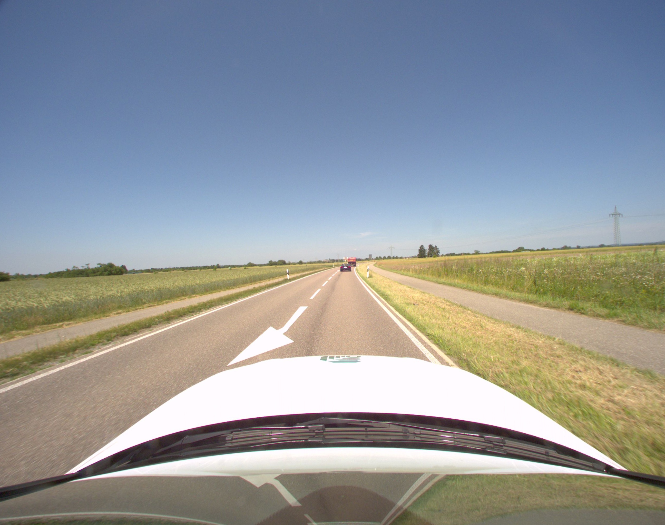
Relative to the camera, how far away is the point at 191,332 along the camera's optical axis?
18.3ft

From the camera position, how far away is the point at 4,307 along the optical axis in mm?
8634

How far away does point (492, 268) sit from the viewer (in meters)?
22.6

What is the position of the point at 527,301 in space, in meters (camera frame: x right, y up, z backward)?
(7.57, -1.57, -9.91)

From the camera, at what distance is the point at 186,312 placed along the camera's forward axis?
7921 millimetres

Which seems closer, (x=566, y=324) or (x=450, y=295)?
(x=566, y=324)

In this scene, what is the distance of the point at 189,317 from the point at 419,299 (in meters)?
7.81

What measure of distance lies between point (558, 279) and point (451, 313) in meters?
10.3

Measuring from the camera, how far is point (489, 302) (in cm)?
1009

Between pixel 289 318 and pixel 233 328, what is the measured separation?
147cm

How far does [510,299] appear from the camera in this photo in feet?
34.9

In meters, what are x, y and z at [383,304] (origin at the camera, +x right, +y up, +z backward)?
(1.64, -1.52, -8.83)

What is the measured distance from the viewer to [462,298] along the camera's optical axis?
37.4ft

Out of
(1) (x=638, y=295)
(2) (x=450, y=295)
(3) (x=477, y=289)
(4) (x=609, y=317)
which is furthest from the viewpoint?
(3) (x=477, y=289)

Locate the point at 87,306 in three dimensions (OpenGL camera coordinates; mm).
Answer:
(-11353, -2020, -11292)

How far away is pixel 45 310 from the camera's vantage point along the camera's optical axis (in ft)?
31.5

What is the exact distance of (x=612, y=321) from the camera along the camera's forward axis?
21.7ft

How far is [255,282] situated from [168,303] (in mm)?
15165

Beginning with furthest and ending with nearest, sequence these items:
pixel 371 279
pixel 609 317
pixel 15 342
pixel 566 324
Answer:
pixel 371 279 → pixel 15 342 → pixel 609 317 → pixel 566 324

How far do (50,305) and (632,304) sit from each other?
67.6 feet

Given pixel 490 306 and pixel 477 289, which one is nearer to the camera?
pixel 490 306

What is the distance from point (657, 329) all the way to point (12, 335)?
701 inches

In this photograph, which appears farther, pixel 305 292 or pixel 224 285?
pixel 224 285
